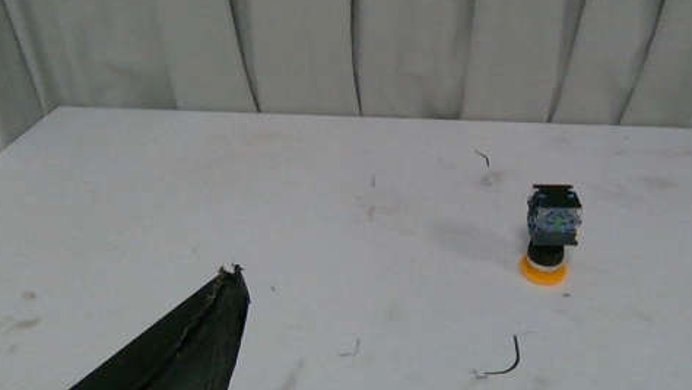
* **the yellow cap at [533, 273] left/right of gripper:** Right
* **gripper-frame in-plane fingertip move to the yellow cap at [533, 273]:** Right by 81 mm, down by 250 mm
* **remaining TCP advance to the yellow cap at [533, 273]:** 282 mm
